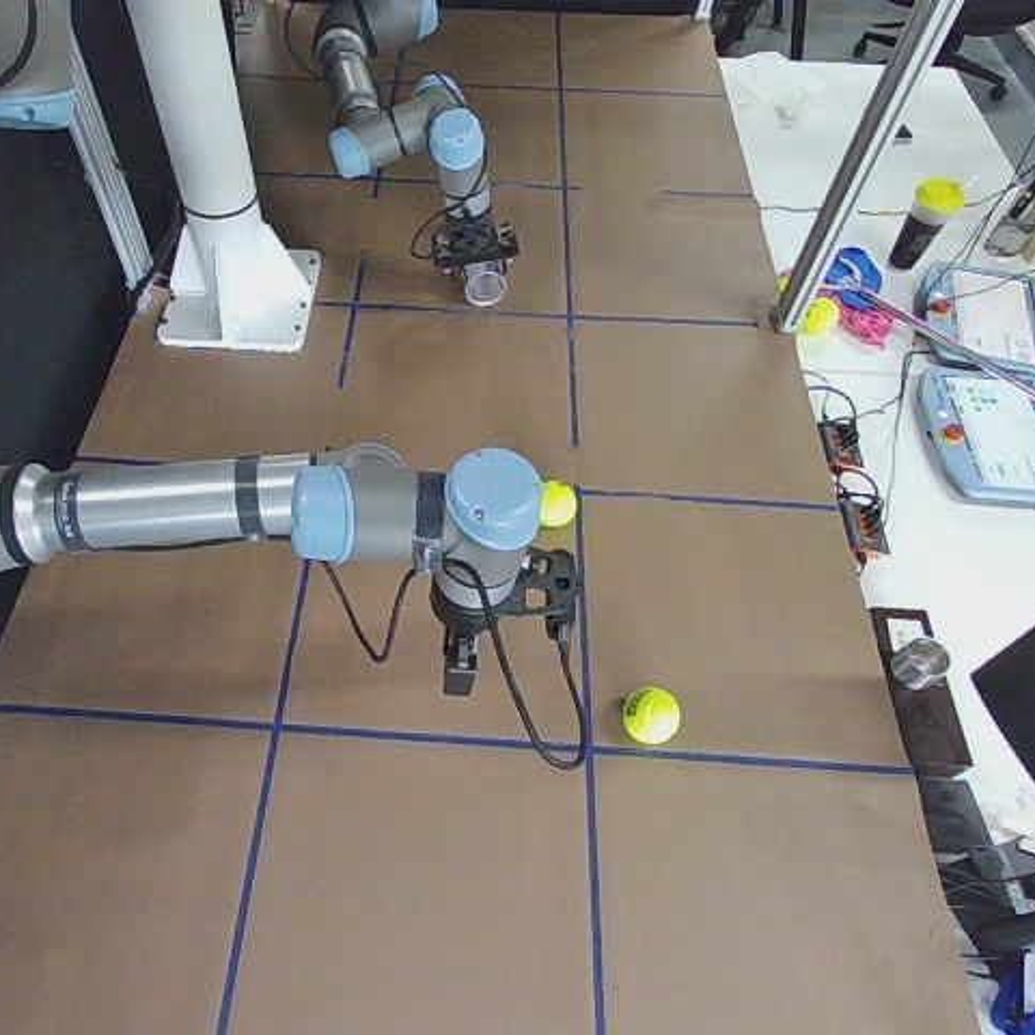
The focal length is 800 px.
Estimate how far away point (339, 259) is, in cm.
156.0
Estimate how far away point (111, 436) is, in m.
1.297
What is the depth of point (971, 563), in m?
1.279
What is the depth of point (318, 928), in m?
0.892
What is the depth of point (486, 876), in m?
0.922
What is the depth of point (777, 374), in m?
1.388
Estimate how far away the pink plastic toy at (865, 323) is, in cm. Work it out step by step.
Edges: (841, 311), (889, 335)
True size ≈ 10.4 cm
Size in pixels = √((889 - 841)² + (335 - 311)²) = 54 px
Distance = focal length · true size / size in pixels = 800 · 10.4 / 54 = 154.1 cm
